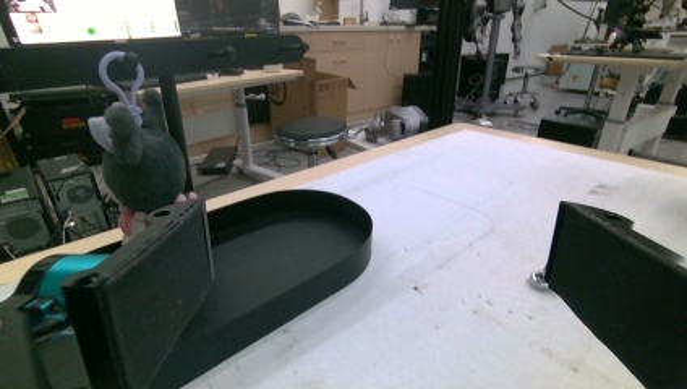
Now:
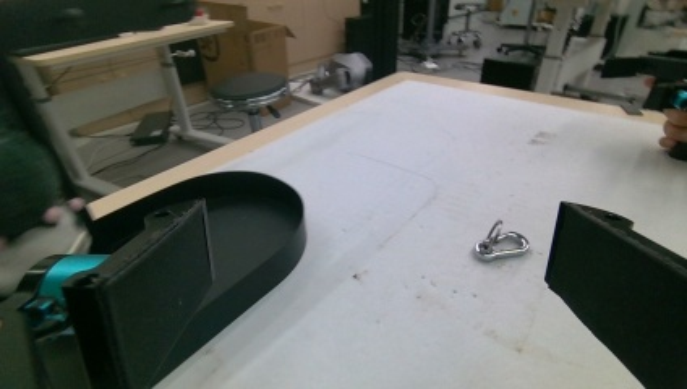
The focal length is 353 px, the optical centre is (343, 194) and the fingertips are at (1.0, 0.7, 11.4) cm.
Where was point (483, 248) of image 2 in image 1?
[539, 278]
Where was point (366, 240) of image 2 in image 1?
[426, 260]
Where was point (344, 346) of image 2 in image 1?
[405, 342]
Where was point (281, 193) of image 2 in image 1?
[350, 211]
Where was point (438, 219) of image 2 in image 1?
[494, 250]
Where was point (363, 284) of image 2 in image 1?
[423, 295]
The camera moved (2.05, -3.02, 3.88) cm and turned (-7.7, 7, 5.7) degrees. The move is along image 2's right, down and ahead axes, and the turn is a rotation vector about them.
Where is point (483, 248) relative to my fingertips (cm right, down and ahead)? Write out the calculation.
In image 1: (539, 278)
Lens distortion: small
Corrected for the turn = (539, 278) rotated by (7.7, -7, -5.7) degrees = (487, 210)
Parallax in y = 210 - 248 = -38 px
Pixels from centre = 210 - 194 = 16 px
Depth = (focal length * move down - pixels from centre * move ahead) / parallax = (353 * (-3.02) - 16 * 3.88) / (-38) = (-1066.06 - 62.08) / (-38) = -1128.14 / (-38) = 29.7 cm
Right of the camera = (x - centre x) * depth / focal length = (483 - 343) * 29.7 / 353 = 11.8 cm
Down from the camera = (y - centre y) * depth / focal length = (248 - 194) * 29.7 / 353 = 4.5 cm
Offset = (right, down, depth) - fingertips = (11.8, 4.5, 29.7) - (1.0, 0.7, 11.4) = (10.8, 3.8, 18.3) cm
Between the fingers? no
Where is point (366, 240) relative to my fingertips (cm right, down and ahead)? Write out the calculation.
In image 1: (426, 260)
Lens distortion: small
Corrected for the turn = (426, 260) rotated by (7.7, -7, -5.7) degrees = (384, 205)
Parallax in y = 205 - 240 = -35 px
Pixels from centre = 205 - 194 = 11 px
Depth = (focal length * move down - pixels from centre * move ahead) / parallax = (353 * (-3.02) - 11 * 3.88) / (-35) = (-1066.06 - 42.68) / (-35) = -1108.74 / (-35) = 31.7 cm
Right of the camera = (x - centre x) * depth / focal length = (366 - 343) * 31.7 / 353 = 2.1 cm
Down from the camera = (y - centre y) * depth / focal length = (240 - 194) * 31.7 / 353 = 4.1 cm
Offset = (right, down, depth) - fingertips = (2.1, 4.1, 31.7) - (1.0, 0.7, 11.4) = (1.1, 3.4, 20.3) cm
Between the fingers? no
